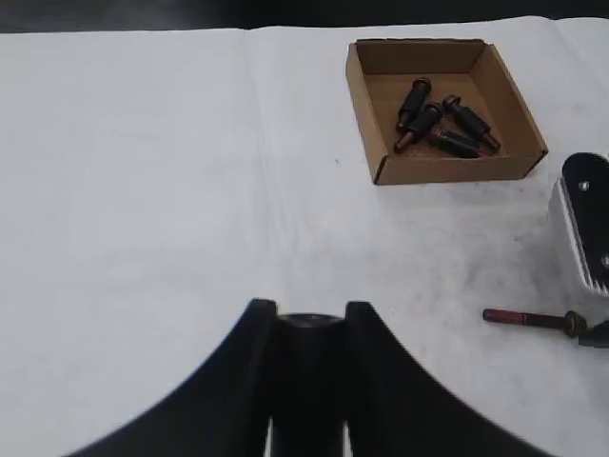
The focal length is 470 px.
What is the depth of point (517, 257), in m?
0.401
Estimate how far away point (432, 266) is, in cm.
38.7
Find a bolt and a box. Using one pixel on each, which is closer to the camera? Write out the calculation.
Bolt: at (528, 319), depth ≈ 35.8 cm
Box: at (381, 106), depth ≈ 48.6 cm
Compare the depths: 35.8 < 48.6
Closer to the camera: bolt
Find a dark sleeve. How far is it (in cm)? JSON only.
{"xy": [309, 333], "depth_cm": 10.5}
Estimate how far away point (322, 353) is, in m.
0.105
